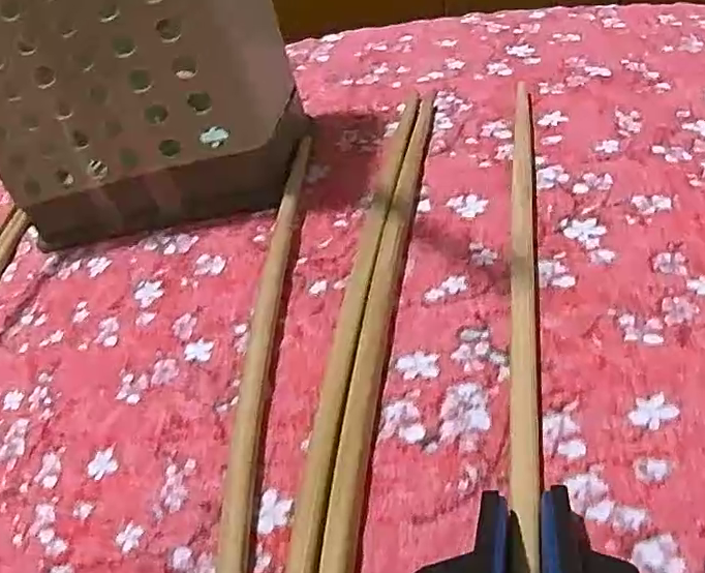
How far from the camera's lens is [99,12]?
0.601 feet

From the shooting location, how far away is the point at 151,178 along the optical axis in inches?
9.20

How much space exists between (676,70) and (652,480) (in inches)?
7.64

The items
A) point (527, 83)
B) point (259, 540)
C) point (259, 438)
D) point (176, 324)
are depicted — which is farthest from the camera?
point (527, 83)

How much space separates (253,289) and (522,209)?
88 mm

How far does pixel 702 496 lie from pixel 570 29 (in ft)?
0.802

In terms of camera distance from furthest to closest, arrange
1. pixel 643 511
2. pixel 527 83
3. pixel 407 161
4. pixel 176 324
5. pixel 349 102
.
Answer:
pixel 349 102, pixel 527 83, pixel 407 161, pixel 176 324, pixel 643 511

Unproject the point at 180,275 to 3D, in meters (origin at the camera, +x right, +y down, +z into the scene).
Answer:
(-0.061, -0.005, 0.221)

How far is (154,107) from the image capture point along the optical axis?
213 millimetres

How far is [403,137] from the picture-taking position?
24.1 centimetres

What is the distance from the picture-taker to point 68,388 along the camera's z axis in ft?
0.649

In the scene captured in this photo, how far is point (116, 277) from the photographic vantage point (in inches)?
9.19

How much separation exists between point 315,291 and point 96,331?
0.083 m

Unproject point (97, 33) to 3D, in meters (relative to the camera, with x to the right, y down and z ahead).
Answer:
(-0.089, -0.083, 0.189)

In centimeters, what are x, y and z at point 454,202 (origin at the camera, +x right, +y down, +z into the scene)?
(3.3, -2.8, 20.7)

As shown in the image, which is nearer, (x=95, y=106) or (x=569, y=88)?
(x=95, y=106)

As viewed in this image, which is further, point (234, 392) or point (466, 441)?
point (234, 392)

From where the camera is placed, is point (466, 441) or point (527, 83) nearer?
point (466, 441)

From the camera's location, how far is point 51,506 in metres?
0.165

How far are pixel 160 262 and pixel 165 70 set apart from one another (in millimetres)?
70

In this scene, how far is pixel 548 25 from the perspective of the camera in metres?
0.290

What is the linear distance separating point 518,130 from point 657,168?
0.180 ft

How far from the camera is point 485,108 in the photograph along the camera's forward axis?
245mm
